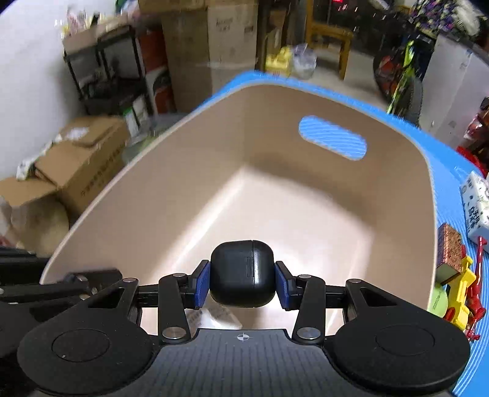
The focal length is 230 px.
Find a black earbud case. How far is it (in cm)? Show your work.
Pixel: (242, 273)
Opposite edges: (243, 240), (243, 307)
Span in the image = 307 - 240 = 67 px
Actual span ≈ 4.0 cm
Depth = focal length * actual span / span in the image = 230 * 4.0 / 67 = 13.7 cm
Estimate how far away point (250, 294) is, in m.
0.121
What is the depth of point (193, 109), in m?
1.007
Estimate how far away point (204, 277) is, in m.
0.114
